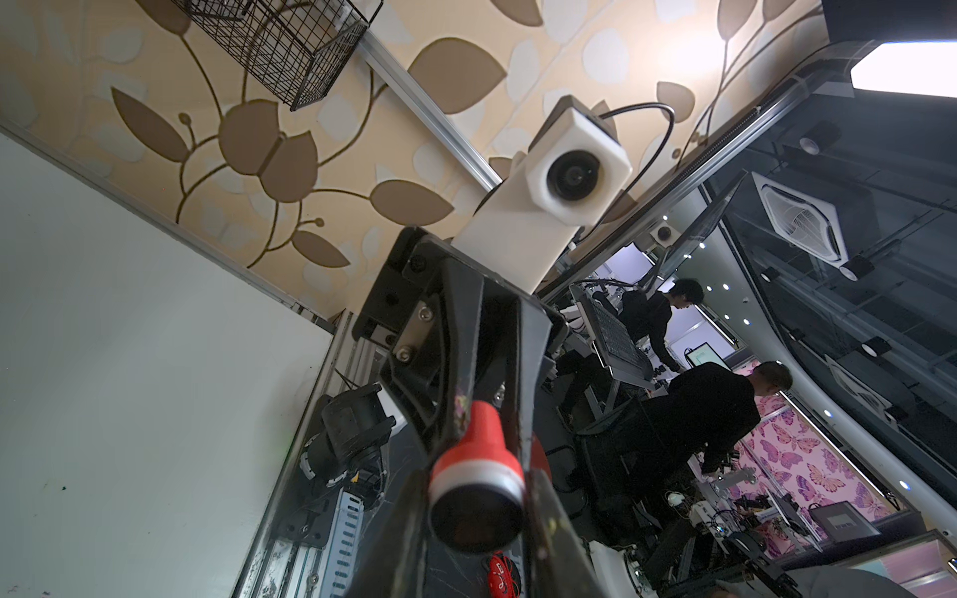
**Question:** What would it take, sideways and vertically, for the arm to point at the stamp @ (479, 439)? Report lengths in millimetres. Reply in plain English.
**Answer:** 1 mm right and 15 mm up to line up with the stamp.

